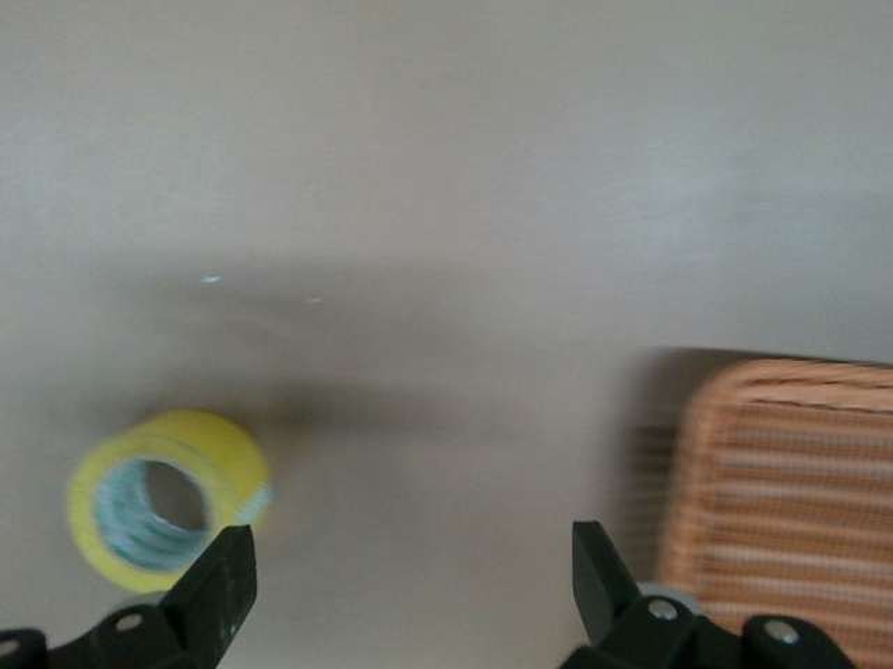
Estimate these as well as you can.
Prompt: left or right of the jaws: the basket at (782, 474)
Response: right

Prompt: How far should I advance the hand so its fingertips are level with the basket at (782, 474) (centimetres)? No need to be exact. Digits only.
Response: 16

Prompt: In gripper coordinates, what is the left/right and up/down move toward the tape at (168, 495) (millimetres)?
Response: 168 to the left; 62 down

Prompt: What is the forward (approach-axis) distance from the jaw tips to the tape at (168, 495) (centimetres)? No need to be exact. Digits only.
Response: 17

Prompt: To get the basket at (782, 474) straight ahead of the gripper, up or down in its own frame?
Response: down

